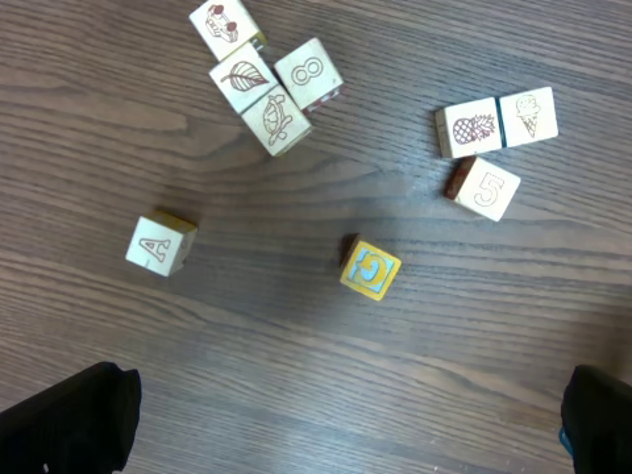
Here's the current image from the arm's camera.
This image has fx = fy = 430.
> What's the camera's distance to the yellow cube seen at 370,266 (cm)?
26.4 cm.
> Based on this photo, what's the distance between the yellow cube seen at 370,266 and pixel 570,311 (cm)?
15.1 cm.
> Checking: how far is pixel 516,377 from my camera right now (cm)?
30.1 cm.
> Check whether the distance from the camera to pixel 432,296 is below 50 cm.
Yes.
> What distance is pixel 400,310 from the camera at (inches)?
11.7 in.
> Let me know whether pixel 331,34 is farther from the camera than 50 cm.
No.
